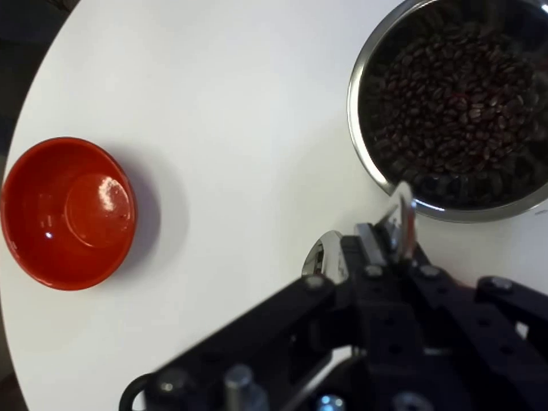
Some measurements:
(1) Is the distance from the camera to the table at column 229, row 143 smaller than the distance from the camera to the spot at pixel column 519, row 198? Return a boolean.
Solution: false
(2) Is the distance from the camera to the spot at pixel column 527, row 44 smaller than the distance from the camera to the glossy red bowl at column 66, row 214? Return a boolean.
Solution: true
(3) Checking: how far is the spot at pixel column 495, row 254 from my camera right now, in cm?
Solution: From where the picture was taken, the spot at pixel column 495, row 254 is about 41.1cm away.
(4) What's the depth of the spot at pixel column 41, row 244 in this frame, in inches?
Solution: From where the picture was taken, the spot at pixel column 41, row 244 is about 19.4in away.
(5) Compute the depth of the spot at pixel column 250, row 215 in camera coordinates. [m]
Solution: The camera is separated from the spot at pixel column 250, row 215 by 0.469m.
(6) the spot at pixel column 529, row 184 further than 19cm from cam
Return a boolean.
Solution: true
